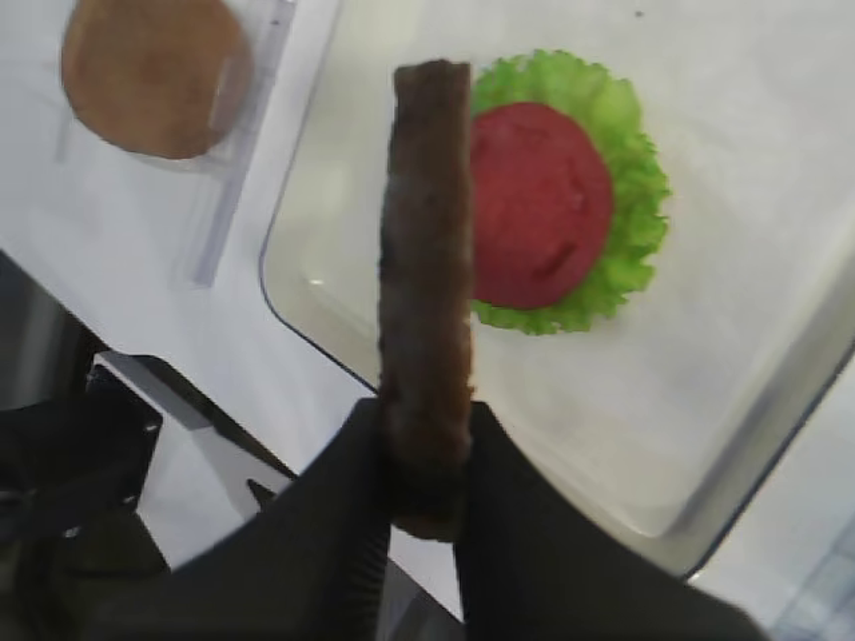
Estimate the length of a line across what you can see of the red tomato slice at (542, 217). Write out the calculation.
Physical size ≈ 8.2 cm
Endpoints: (540, 104), (545, 305)
Size in pixels = √((545 - 540)² + (305 - 104)²) = 201 px
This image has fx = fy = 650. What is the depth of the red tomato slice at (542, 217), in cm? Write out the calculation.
Distance from the camera = focal length · physical size / size in pixels = 650 · 8.2 / 201 = 26.5 cm
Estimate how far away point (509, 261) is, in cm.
27.5
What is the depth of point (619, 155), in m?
0.254
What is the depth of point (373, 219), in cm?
34.2
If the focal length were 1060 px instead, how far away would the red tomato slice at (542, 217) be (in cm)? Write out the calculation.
Distance from the camera = focal length · physical size / size in pixels = 1060 · 8.2 / 201 = 43.2 cm
